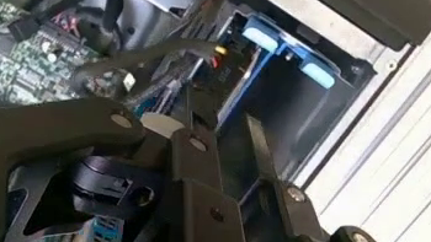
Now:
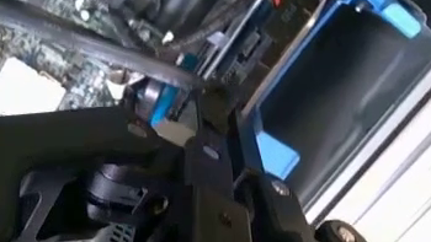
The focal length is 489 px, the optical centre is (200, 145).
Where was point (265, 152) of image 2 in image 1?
hidden
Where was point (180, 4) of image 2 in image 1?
[138, 42]
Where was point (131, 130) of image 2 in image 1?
on the gripper
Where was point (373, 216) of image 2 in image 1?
[326, 219]
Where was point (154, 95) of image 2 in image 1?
hidden
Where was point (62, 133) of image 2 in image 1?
on the gripper
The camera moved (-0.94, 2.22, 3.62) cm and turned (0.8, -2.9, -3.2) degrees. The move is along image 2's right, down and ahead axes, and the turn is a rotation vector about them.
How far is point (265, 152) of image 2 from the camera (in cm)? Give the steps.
Match in image 1: hidden, so can't triangulate
Depth by eye ~ 21.2 cm
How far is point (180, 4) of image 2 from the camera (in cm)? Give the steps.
Match in image 1: (138, 42)
Lens distortion: small
Corrected for the turn = (138, 42) rotated by (-0.8, 2.9, 3.2) degrees = (169, 47)
Disparity in y = 47 - 4 = 43 px
Pixels from centre = 47 - 145 = -98 px
Depth = (focal length * move down - pixels from centre * move ahead) / disparity = (489 * 2.22 - (-98) * 3.62) / 43 = (1085.58 - (-354.76)) / 43 = 1440.34 / 43 = 33.5 cm
